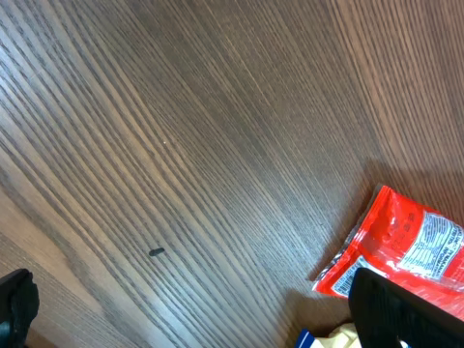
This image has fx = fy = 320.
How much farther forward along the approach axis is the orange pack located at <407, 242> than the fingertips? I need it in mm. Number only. 121
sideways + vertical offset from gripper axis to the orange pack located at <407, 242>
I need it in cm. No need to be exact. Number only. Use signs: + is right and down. 16, 8
